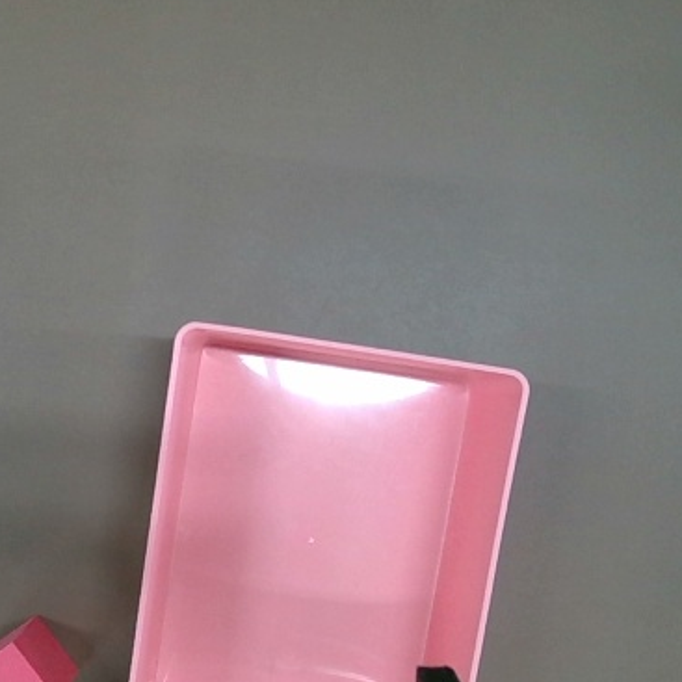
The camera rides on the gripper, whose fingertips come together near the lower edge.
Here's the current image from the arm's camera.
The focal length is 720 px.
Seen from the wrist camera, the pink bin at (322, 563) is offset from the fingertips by 7.3 cm right.
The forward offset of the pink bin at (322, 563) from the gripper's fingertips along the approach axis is 41.6 cm.
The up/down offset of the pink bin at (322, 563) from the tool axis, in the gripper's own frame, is 10.8 cm down.
